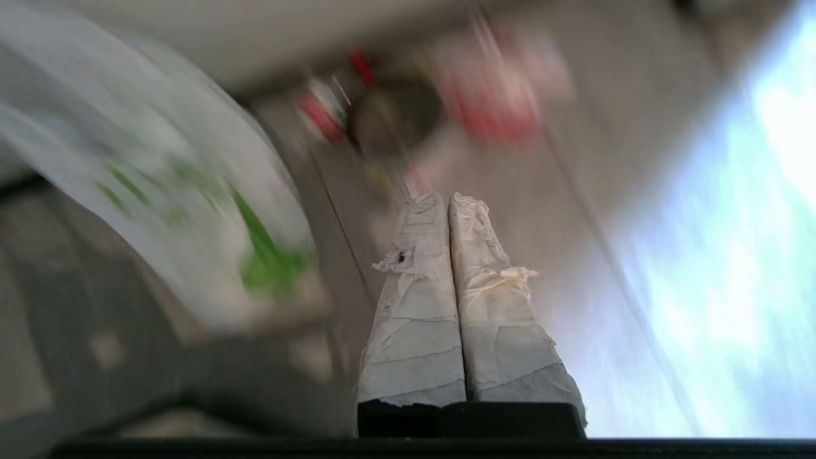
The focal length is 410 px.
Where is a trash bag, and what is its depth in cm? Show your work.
Pixel: (123, 125)
Edges: (90, 210), (209, 79)
Span in the image = sqrt((209 - 90)^2 + (210 - 79)^2) = 177 px
Actual span: about 19.9 cm
Distance from the camera = focal length * actual span / span in the image = 410 * 19.9 / 177 = 46.1 cm
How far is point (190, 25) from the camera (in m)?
0.551
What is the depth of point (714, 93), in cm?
75.9
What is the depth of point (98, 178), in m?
0.452
